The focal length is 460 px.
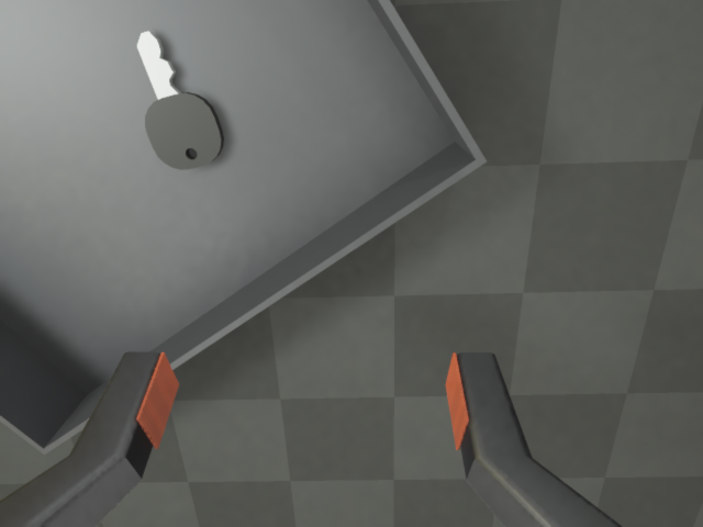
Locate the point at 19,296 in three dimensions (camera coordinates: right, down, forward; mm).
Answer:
(-135, 14, 187)

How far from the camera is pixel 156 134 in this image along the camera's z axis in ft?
0.512

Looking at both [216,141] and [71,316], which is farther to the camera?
[71,316]

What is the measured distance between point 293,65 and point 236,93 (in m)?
0.022

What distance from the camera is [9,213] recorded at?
17.3cm

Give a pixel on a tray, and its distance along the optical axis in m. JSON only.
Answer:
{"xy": [215, 225], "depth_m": 0.173}

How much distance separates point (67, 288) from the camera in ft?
0.607

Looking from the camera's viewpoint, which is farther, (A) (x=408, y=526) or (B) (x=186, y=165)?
(A) (x=408, y=526)

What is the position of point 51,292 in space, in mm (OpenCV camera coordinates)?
(-122, 12, 186)

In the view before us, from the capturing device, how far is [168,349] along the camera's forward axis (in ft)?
0.586

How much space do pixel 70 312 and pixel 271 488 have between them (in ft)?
0.420

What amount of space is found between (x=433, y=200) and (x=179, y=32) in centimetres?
10.2

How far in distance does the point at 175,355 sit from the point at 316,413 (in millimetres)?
76

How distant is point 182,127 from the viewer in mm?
155

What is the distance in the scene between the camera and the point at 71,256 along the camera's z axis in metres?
0.179

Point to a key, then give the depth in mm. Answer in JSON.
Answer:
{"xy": [177, 114], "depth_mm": 153}

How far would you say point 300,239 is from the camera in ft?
0.574

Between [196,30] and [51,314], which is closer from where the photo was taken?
[196,30]

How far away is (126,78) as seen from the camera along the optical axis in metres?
0.153
